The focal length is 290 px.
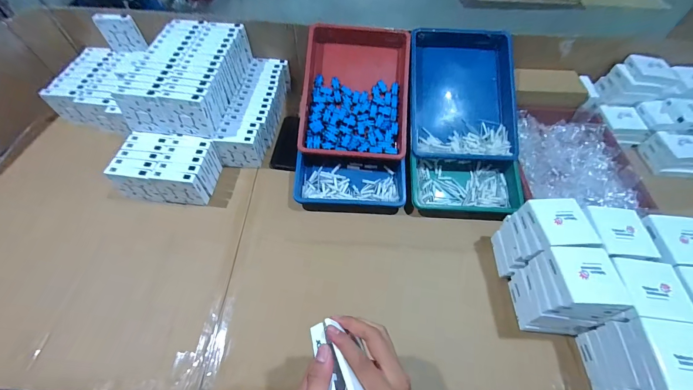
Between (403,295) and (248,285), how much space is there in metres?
0.30

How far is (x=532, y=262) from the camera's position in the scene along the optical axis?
48.8 cm

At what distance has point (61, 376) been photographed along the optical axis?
464 mm

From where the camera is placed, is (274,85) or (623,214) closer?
(623,214)

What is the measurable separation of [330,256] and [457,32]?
0.61m

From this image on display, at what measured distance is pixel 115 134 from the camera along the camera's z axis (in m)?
0.71

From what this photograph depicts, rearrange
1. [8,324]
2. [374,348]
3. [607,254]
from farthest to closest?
[8,324]
[607,254]
[374,348]

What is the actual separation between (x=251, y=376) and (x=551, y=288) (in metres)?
0.49

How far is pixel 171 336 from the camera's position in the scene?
0.50m

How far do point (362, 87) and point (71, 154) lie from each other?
29.25 inches

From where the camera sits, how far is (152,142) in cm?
61.4

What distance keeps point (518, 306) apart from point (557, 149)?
16.18 inches

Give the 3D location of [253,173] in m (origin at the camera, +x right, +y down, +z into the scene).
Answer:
(-0.217, -0.050, 0.684)

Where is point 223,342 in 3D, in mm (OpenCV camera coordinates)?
(-210, 251, 502)

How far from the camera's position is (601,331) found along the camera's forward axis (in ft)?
1.49

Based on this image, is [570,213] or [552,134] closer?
[570,213]

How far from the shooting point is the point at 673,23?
1.25 metres

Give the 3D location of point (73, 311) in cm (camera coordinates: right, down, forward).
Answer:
(-47.8, 20.3, 51.6)

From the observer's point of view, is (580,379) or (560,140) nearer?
(580,379)

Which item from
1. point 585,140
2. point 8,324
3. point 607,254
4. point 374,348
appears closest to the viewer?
point 374,348

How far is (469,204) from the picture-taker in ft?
2.12

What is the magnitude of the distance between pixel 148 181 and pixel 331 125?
0.39m

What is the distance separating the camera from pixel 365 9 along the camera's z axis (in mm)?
2468
